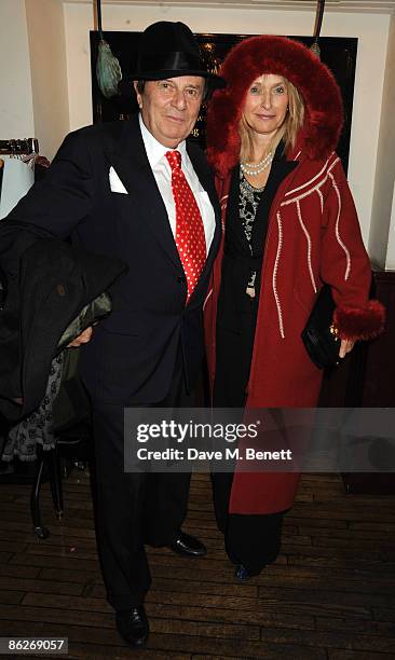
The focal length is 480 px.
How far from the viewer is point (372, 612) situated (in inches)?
75.5

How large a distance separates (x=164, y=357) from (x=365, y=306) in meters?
0.74

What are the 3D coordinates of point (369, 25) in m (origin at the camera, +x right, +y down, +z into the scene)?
(0.95, -1.69, 2.68)

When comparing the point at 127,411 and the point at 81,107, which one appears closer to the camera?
the point at 127,411

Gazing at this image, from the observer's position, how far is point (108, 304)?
1.41m

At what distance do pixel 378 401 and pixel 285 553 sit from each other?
939 mm

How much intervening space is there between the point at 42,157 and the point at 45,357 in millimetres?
1347

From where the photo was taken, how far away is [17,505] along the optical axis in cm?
252

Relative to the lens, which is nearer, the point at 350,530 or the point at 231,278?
the point at 231,278

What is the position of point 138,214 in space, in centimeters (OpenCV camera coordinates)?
(-18, -35, 146)

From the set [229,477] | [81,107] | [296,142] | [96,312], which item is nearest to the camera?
[96,312]

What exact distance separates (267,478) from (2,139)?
2.00 meters

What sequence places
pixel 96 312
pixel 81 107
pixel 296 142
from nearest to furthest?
pixel 96 312 → pixel 296 142 → pixel 81 107

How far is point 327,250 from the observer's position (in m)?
1.72

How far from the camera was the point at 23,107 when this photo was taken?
2312 mm

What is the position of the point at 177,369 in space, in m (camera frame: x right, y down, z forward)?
(-0.07, 0.14, 1.72)

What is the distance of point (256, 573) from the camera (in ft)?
6.76

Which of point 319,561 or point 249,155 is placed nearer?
point 249,155

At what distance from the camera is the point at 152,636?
179cm

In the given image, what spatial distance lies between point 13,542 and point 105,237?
1591mm

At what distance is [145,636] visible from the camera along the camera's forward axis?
1.75 metres

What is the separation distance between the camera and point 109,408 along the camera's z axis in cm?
159

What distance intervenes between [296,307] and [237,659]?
1.27 meters
